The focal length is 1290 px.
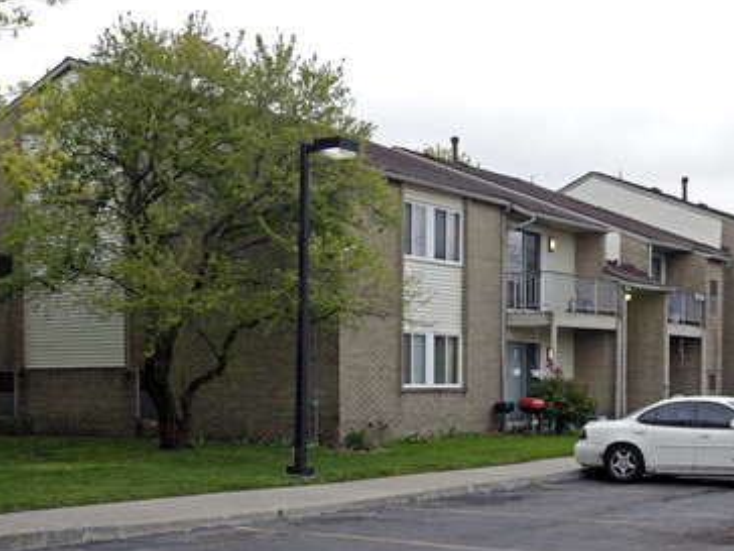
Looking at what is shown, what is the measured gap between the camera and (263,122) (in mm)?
23348

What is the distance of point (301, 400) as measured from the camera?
1883 centimetres

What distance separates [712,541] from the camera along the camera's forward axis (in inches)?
517

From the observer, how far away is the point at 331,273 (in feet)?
74.5

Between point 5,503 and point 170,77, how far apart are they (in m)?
10.7

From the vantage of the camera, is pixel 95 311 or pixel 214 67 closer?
pixel 214 67

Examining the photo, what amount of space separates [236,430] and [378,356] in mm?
3536

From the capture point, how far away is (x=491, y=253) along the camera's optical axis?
103ft

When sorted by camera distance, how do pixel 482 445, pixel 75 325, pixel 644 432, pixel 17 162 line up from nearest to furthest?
1. pixel 17 162
2. pixel 644 432
3. pixel 482 445
4. pixel 75 325

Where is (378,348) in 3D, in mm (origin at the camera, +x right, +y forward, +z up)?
(237, 27317, -1527)

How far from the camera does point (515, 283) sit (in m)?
32.9

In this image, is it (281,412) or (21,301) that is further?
(21,301)

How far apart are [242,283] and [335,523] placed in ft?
33.1

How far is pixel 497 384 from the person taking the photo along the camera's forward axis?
31.3 m

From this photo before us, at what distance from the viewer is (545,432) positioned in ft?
102

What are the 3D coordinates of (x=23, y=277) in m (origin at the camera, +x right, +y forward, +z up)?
(-6.29, 23.91, -0.03)

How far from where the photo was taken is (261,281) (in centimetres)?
2402

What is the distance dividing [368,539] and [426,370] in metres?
15.8

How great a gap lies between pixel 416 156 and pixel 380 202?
1211cm

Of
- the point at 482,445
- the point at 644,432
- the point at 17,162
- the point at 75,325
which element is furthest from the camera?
the point at 75,325

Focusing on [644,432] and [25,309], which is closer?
[644,432]

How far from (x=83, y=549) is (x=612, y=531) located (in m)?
5.54

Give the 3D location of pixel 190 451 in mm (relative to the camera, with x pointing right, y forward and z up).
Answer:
(-3349, 24836, -3331)
